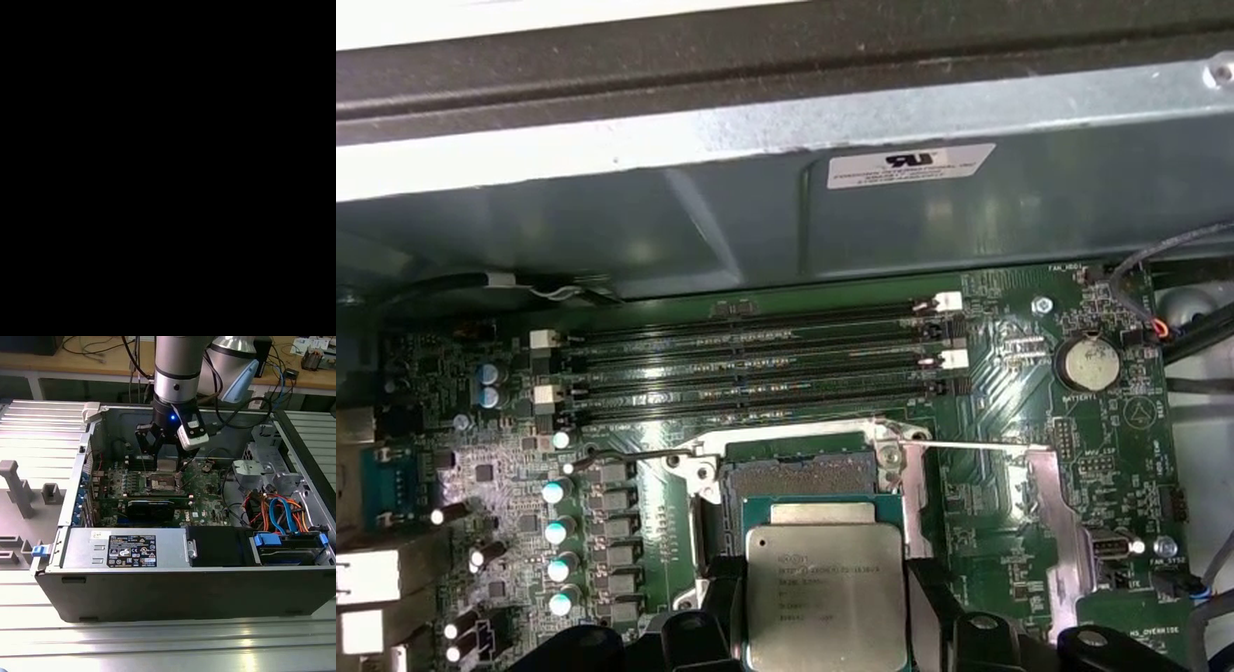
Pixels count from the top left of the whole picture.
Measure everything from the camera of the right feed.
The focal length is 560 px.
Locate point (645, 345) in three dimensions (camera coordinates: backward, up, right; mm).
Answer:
(-215, -1, -54)

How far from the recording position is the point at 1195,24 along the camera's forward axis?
6.6cm

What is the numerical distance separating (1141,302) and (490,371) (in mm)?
251

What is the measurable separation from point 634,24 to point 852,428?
0.545 ft

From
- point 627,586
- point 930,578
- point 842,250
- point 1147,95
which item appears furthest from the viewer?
point 627,586

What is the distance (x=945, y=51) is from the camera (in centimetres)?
6.6

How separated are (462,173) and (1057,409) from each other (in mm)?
207

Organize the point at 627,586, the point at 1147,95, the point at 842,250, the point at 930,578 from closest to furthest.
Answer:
the point at 1147,95
the point at 930,578
the point at 842,250
the point at 627,586

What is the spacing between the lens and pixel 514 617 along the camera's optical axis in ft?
0.695

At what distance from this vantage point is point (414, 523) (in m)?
0.212

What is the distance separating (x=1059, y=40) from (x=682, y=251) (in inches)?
4.35

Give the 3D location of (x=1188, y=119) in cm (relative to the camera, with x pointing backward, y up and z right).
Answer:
(-6.8, 2.8, 5.0)

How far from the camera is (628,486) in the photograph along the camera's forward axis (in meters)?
0.212

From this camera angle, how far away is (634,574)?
0.206 meters

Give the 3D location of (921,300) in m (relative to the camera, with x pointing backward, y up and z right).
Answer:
(-0.210, 0.016, 0.052)

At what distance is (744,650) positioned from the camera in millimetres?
138

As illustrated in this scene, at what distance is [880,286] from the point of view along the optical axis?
8.37 inches

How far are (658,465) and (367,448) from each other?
0.109 m

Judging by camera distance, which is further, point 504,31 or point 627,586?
point 627,586

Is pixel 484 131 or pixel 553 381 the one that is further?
pixel 553 381

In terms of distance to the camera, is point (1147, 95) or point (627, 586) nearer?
point (1147, 95)

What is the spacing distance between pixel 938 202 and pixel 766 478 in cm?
12.3

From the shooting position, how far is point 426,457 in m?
0.216
